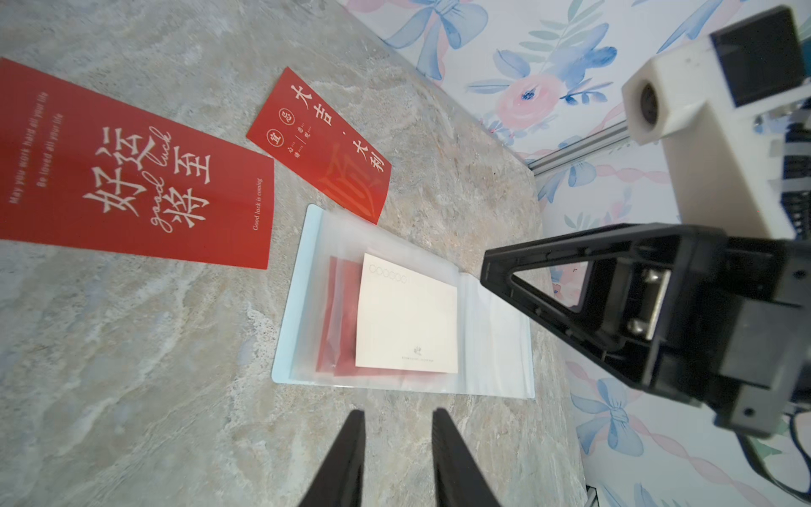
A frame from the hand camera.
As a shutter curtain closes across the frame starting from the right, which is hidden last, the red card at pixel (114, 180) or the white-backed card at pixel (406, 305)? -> the red card
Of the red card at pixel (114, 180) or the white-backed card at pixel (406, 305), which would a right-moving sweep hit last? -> the white-backed card
